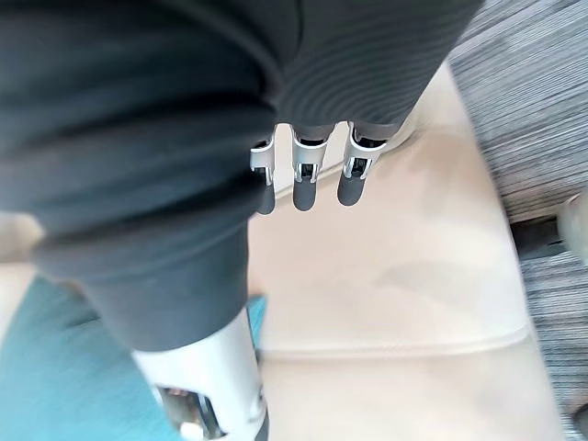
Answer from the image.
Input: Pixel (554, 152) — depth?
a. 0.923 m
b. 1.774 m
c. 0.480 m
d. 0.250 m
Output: c
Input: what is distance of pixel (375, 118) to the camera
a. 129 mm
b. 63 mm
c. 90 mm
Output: c
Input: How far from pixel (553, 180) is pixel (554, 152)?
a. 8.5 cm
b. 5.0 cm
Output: b
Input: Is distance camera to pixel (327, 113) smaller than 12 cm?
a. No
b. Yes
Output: b
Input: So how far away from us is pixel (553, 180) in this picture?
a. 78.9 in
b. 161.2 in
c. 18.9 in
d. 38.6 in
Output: c
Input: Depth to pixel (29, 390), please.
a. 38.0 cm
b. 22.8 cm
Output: a
